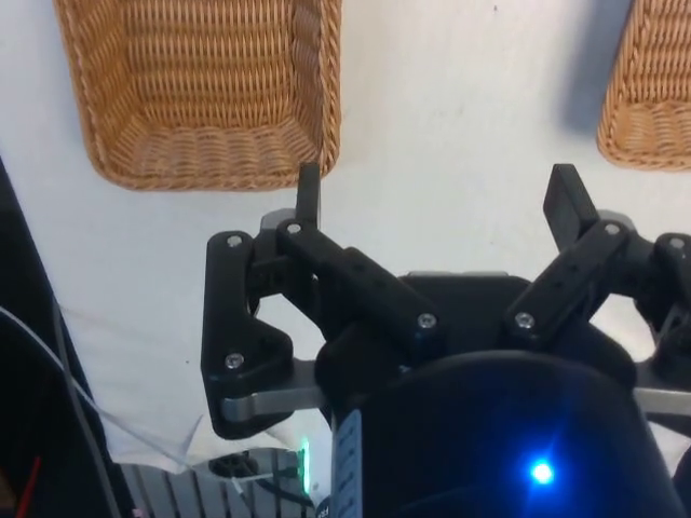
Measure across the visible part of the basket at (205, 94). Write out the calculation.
True size: about 18.8 cm
Edges: (76, 94), (338, 94)
Size in pixels = 338 - 76 = 262 px
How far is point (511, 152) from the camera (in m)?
0.598
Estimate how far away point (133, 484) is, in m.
0.981
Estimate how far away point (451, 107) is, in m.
0.565
